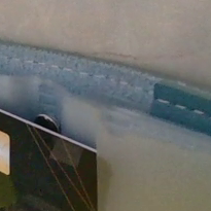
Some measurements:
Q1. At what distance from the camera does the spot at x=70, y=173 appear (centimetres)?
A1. 8.1 centimetres.

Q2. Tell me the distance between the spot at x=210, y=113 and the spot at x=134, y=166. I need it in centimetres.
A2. 1.6 centimetres.

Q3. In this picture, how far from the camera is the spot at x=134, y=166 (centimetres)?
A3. 7.4 centimetres.

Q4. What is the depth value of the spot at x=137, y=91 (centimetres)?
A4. 7.3 centimetres.

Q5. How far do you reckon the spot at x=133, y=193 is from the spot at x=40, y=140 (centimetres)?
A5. 2.1 centimetres.

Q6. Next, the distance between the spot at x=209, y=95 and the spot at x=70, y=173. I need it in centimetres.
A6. 3.1 centimetres.

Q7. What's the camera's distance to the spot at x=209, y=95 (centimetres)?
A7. 6.9 centimetres.

